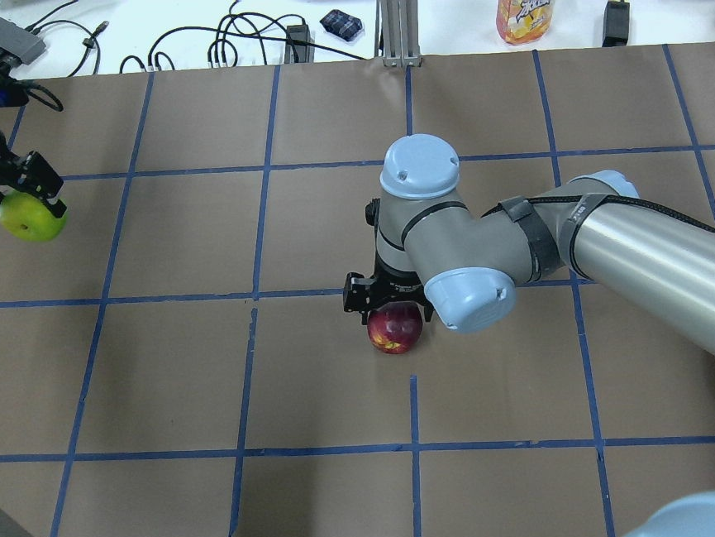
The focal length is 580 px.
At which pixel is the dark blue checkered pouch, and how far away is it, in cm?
(346, 26), 120.9 cm
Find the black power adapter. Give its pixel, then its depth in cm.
(305, 53), 116.1 cm
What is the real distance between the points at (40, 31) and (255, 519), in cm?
118.2
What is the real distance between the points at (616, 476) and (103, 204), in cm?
91.0
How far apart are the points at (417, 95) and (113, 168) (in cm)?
55.0
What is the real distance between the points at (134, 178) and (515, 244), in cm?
74.6
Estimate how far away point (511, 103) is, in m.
1.02
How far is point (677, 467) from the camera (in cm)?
75.7
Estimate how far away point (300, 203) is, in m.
0.96
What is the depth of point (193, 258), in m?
0.93
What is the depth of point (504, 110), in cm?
101.4
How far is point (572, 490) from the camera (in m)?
0.75
